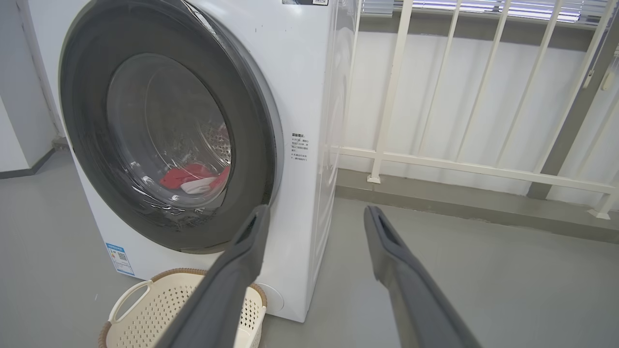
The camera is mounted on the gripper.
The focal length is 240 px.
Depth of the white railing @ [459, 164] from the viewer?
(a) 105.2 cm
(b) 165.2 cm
(a)
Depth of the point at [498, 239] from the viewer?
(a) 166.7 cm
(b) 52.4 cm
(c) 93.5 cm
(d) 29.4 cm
(c)
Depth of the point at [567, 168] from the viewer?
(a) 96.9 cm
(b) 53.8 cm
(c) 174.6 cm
(a)
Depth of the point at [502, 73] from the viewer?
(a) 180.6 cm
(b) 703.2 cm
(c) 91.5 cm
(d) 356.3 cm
(c)
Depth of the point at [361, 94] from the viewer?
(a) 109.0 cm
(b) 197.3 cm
(a)
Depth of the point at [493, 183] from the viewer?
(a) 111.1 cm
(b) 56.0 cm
(a)
